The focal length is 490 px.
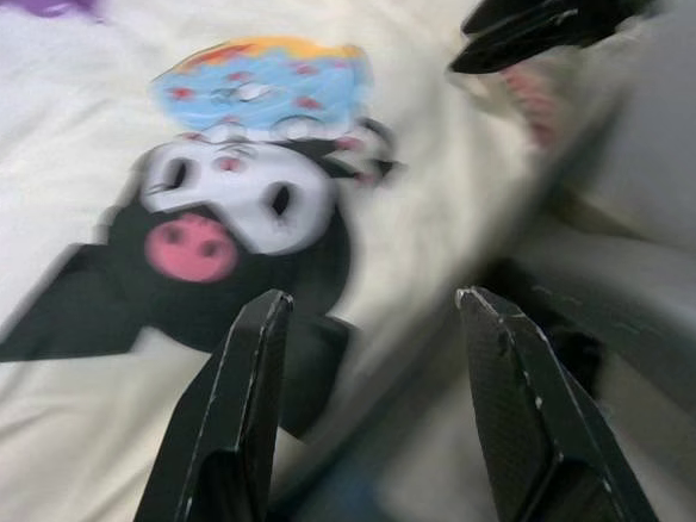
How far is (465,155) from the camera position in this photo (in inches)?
14.61

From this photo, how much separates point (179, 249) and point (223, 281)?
31 millimetres

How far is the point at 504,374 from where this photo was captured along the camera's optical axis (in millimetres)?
84

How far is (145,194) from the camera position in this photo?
0.29 metres

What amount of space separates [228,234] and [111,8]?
23.9 centimetres

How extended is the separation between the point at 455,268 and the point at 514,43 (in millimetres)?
149

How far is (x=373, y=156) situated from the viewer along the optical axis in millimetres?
342

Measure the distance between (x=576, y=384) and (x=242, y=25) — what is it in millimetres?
399

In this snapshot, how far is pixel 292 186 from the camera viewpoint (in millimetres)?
311

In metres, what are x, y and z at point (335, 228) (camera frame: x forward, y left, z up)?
(0.308, 0.008, 0.020)

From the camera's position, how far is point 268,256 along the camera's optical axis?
286 mm

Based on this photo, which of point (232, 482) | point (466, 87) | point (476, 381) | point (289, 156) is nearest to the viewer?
point (232, 482)

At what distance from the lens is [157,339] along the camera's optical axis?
256mm

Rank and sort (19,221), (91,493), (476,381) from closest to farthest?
(476,381) → (91,493) → (19,221)

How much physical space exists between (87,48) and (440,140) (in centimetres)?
27.1

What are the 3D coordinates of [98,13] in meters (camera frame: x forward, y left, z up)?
(0.376, 0.195, 0.193)

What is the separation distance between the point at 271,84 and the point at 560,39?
197 mm

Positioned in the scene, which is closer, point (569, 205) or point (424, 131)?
point (424, 131)

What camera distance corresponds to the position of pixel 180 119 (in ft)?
1.08

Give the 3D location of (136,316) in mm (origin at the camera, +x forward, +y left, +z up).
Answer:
(256, 111, -30)

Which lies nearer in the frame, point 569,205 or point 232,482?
point 232,482

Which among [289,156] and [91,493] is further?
[289,156]

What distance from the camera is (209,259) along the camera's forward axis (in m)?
0.28
